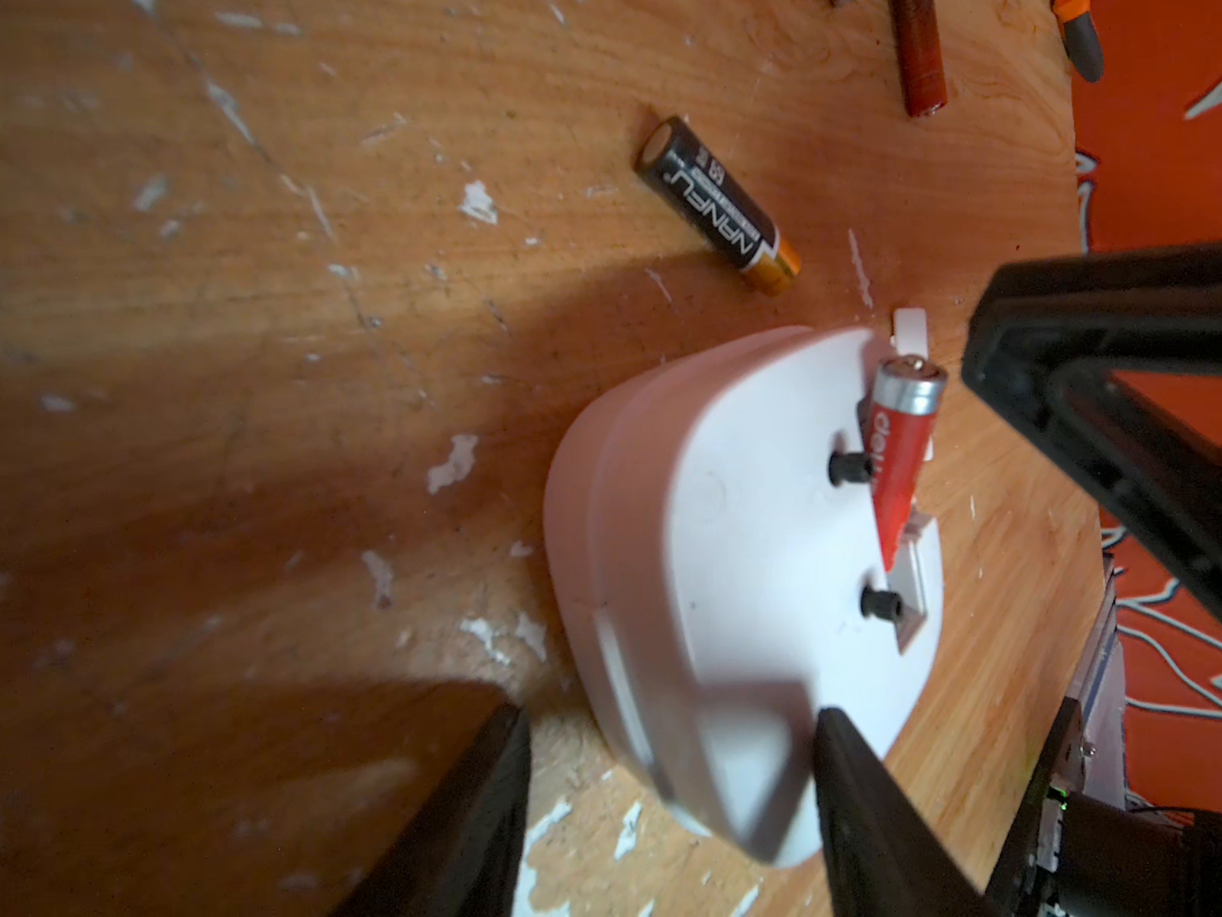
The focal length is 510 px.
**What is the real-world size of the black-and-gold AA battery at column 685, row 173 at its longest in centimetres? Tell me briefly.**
About 5.0cm.

